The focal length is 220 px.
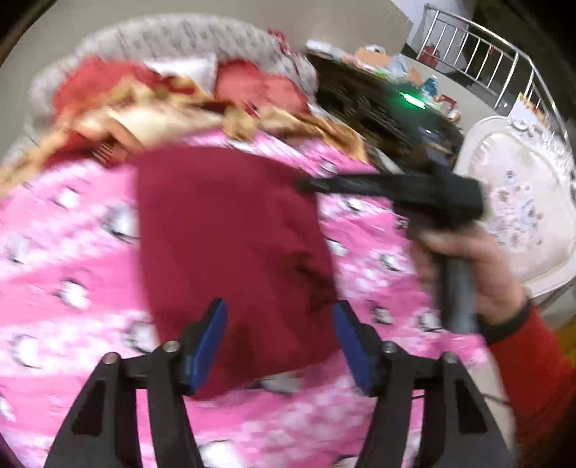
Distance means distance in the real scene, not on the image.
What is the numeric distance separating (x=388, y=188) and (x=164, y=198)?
226 mm

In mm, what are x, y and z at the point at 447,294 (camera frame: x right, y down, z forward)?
(137, 39, 137)

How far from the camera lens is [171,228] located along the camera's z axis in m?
0.216

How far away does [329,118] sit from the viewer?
91.6 centimetres

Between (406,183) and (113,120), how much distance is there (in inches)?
15.82

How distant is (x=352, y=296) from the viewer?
0.291 m

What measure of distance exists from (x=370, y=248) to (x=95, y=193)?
429mm

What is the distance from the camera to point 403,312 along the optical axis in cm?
29.9

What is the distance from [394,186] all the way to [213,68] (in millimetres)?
843

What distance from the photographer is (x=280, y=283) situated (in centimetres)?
22.8

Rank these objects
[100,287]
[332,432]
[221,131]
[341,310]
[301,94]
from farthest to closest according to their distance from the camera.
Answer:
[301,94], [221,131], [100,287], [332,432], [341,310]

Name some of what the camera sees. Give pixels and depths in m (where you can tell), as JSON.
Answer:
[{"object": "white chair", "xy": [518, 202]}, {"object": "dark red garment", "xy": [230, 252], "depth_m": 0.226}, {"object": "pink penguin bedspread", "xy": [72, 259]}]

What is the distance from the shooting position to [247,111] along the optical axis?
0.404 metres

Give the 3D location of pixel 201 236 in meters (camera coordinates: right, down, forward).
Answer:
(-0.081, -0.010, 0.223)

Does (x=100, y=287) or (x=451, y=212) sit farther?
(x=100, y=287)

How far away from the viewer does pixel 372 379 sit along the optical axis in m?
0.061

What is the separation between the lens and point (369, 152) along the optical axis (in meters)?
0.640

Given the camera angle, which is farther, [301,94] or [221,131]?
[301,94]
